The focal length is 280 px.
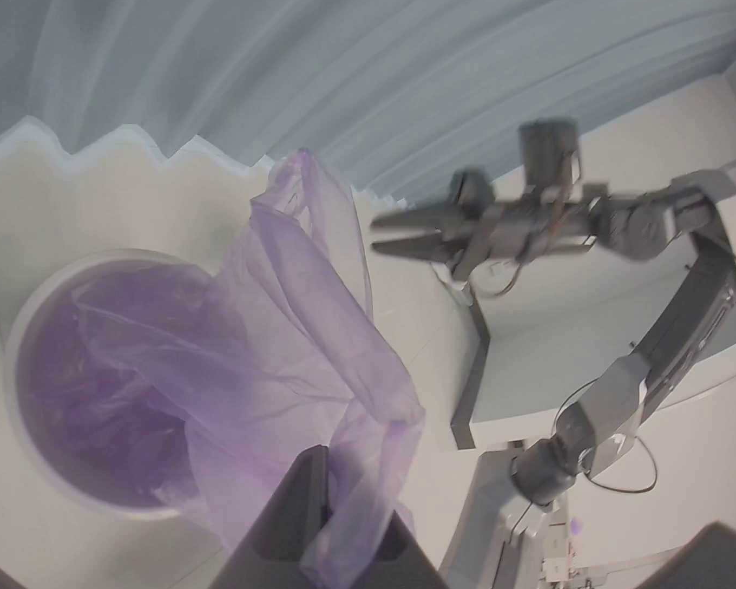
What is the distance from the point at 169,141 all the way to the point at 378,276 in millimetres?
845

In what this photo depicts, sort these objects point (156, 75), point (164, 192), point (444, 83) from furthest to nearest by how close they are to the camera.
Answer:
point (444, 83) > point (164, 192) > point (156, 75)

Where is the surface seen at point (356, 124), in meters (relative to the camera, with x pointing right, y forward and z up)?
(-0.018, 0.674, 0.446)

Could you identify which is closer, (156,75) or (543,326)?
(156,75)

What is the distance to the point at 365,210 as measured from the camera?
3.939 feet

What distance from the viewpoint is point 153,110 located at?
38.7cm

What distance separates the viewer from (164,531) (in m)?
0.260

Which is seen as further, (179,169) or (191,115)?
(179,169)

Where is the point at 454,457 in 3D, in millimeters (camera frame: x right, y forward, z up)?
(425, 1176, -746)

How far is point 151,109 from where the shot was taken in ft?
1.255

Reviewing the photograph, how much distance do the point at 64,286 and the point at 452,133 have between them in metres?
1.138

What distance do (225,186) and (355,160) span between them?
0.469 m

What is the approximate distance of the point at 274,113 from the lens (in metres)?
0.541

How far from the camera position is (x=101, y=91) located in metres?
0.247

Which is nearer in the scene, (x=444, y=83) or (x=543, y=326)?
(x=444, y=83)

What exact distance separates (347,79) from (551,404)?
132.9 cm

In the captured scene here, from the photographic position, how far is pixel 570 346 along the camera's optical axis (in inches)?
57.27

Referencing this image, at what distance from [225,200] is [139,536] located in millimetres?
687

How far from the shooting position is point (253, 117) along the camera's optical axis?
1.761 feet

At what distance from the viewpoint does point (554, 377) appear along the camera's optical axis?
4.037 ft

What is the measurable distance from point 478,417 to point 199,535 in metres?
1.170

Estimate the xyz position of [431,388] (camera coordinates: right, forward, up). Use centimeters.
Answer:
(28.0, 117.8, -40.3)

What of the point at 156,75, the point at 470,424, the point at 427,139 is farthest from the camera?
the point at 470,424
